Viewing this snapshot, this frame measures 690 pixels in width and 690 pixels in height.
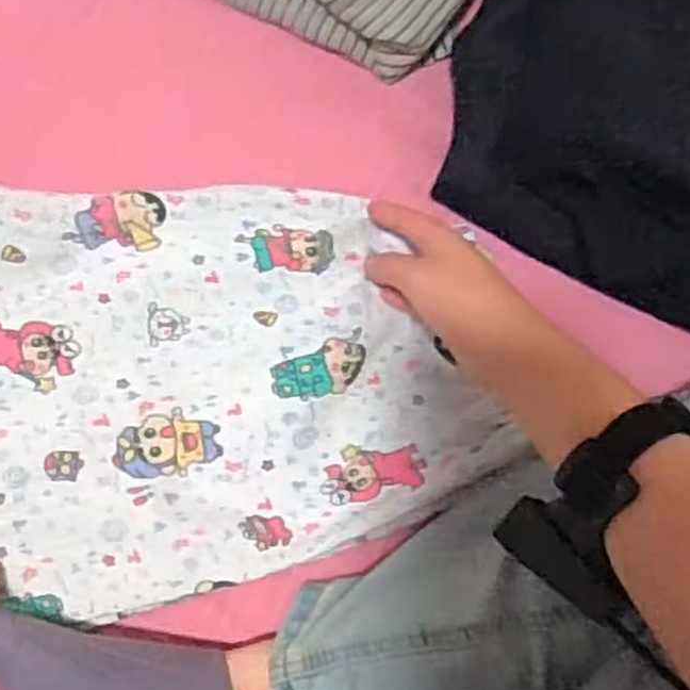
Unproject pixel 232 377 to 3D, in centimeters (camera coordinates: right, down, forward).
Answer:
(-7.3, 2.1, 54.1)

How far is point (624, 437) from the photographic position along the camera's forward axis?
16.17 inches

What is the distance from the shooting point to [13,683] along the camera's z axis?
1.497 ft

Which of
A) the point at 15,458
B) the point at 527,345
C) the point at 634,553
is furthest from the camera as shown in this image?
the point at 15,458

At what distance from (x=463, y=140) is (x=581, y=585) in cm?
27.8

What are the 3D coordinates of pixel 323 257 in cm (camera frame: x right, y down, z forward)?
(-1.5, -5.6, 55.6)

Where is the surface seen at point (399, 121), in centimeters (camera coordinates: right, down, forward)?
(3.6, -15.2, 59.8)

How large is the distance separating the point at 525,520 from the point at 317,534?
136 millimetres

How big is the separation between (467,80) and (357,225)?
11.1 centimetres

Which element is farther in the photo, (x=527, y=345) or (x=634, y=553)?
(x=527, y=345)

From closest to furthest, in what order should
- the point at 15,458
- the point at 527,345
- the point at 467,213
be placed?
the point at 527,345, the point at 15,458, the point at 467,213

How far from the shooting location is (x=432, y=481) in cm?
52.9

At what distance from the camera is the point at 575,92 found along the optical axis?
53.2 cm

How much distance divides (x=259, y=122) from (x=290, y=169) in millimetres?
39

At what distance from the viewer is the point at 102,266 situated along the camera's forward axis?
1.784 feet

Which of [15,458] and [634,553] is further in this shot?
[15,458]

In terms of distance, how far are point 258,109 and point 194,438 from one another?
0.233 meters

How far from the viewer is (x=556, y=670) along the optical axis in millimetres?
471

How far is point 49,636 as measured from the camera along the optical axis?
0.458m

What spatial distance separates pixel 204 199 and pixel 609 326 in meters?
0.284

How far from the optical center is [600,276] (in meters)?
0.566

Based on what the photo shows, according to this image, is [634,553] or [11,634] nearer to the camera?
[634,553]

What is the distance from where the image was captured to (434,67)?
0.594m
